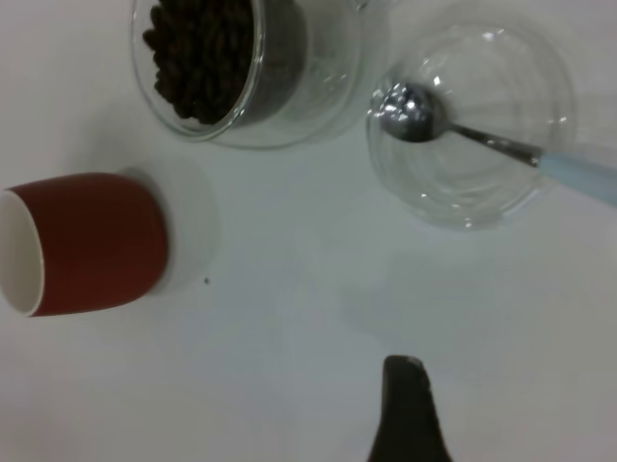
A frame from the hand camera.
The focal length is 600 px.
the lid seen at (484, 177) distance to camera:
10.5 inches.
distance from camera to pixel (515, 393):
10.6 inches.
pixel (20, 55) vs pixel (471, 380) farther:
Pixel (20, 55).
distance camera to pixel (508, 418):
10.8 inches.
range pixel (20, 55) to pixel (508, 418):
18.8 inches.
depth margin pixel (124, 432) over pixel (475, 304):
8.4 inches.
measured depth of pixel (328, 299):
13.1 inches.
